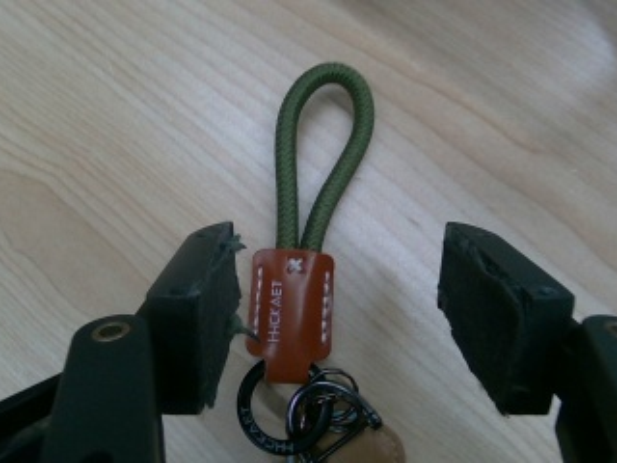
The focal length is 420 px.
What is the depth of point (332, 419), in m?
0.119
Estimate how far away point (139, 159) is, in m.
0.146
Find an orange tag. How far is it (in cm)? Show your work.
Location: (290, 298)
Endpoints: (287, 383), (293, 250)
Span in pixels = √((293 - 287)² + (383 - 250)²) = 133 px
Real span ≈ 3.9 cm
Depth = focal length · real span / span in pixels = 420 · 3.9 / 133 = 12.3 cm
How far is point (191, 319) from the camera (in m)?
0.069
